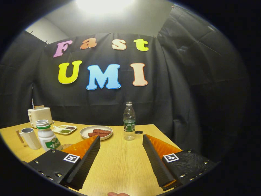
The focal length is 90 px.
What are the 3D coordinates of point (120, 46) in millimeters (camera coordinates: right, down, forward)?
(-109, -740, 927)

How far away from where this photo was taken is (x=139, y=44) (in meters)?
0.97

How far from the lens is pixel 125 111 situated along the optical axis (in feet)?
1.43

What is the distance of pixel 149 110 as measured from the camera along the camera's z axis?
0.90m

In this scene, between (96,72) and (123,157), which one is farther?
(96,72)

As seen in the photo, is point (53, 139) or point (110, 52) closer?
point (53, 139)

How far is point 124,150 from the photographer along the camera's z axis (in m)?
0.32

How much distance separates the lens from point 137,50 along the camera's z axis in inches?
37.52

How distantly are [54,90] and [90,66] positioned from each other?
55.2 cm

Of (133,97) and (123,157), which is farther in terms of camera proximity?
(133,97)

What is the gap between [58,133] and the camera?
14.94 inches

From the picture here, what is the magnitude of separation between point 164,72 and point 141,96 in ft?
1.30

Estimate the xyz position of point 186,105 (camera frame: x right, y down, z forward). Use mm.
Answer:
(508, 68, 697)

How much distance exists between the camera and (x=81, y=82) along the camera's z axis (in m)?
0.83

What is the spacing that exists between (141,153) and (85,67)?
3.322 ft

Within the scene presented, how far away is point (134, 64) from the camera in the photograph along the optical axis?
92.7 centimetres

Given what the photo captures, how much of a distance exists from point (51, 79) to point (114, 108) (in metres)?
0.92

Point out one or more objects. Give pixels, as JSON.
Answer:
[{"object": "white handled cup", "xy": [30, 138]}]
